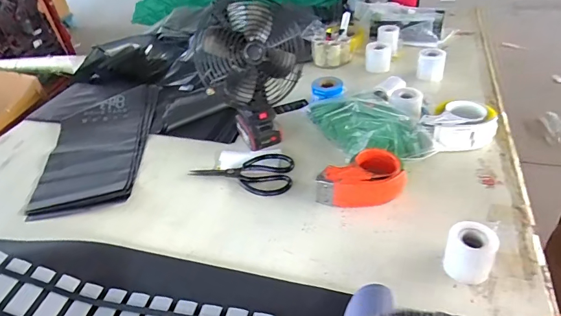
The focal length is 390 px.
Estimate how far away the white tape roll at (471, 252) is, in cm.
57.6
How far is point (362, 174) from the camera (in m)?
0.708
